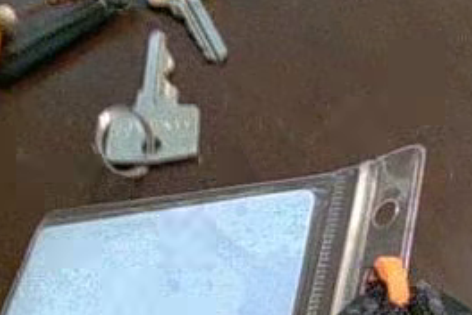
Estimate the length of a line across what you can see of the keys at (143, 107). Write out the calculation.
Physical span ≈ 2.8 cm
Edge pixels: (95, 130), (178, 92)
Apparent span = √((178 - 95)² + (130 - 92)²) = 91 px
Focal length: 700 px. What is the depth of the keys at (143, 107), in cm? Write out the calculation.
Distance from the camera = focal length · physical span / apparent span = 700 · 2.8 / 91 = 21.5 cm
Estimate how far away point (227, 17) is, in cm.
23.3
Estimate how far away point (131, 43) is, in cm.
23.6
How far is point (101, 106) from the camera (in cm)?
22.3
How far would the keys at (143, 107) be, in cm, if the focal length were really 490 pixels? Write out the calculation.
Distance from the camera = focal length · physical span / apparent span = 490 · 2.8 / 91 = 15.1 cm
